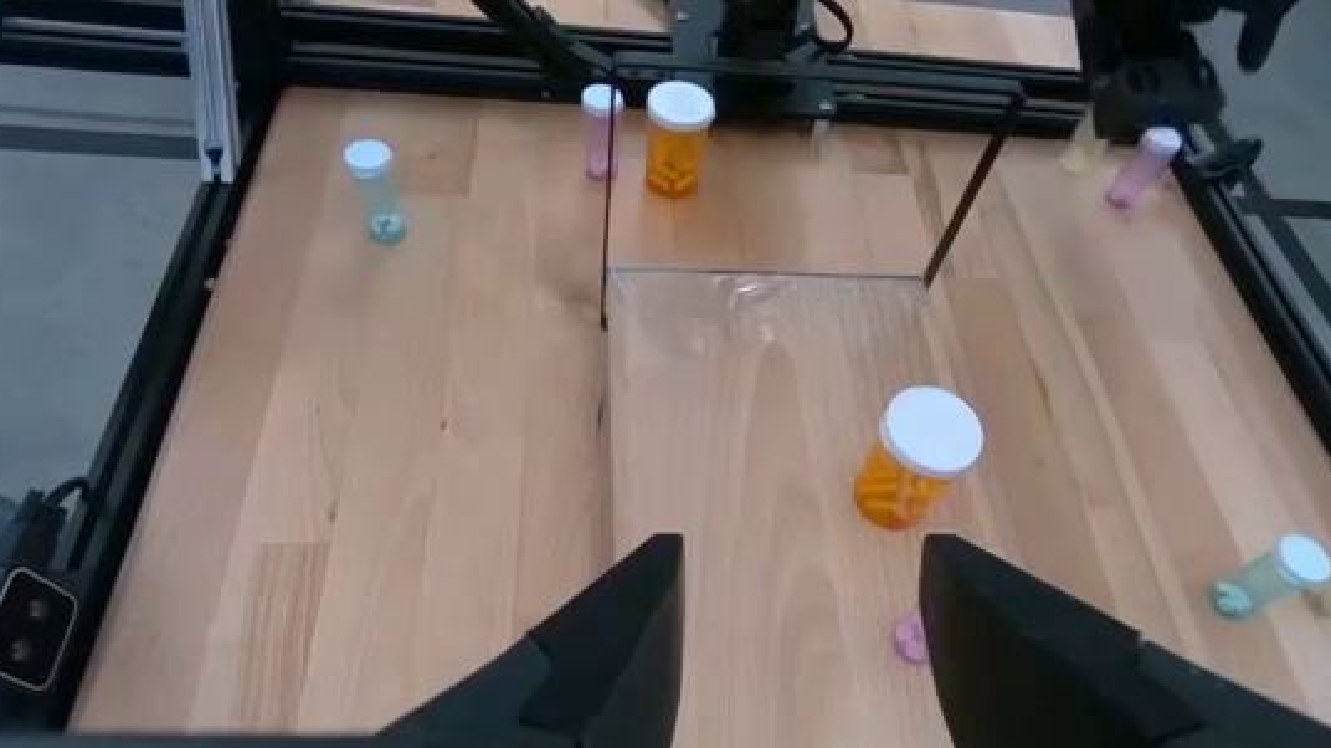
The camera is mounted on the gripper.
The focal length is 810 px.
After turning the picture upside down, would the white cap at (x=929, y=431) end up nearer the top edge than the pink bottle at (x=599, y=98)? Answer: Yes
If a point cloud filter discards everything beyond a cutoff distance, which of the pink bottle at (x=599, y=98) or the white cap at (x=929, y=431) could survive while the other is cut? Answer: The white cap
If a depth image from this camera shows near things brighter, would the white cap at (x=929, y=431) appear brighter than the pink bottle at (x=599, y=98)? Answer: Yes
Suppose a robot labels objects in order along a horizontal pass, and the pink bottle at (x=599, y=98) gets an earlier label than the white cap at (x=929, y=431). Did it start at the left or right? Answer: Left
